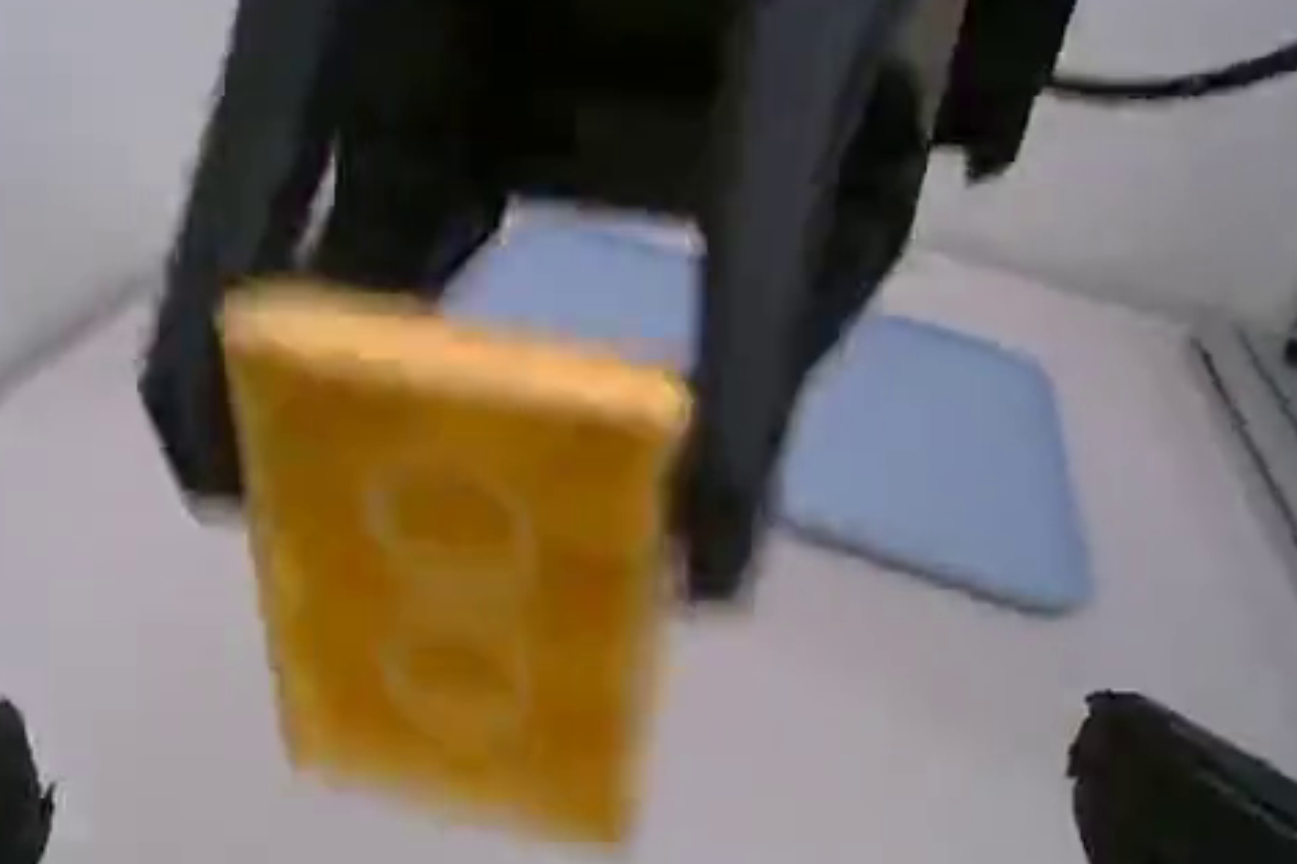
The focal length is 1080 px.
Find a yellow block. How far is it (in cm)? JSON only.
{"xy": [453, 566], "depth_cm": 7.7}
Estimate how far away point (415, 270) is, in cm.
11.8
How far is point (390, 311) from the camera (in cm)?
7.1
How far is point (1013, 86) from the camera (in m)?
0.13
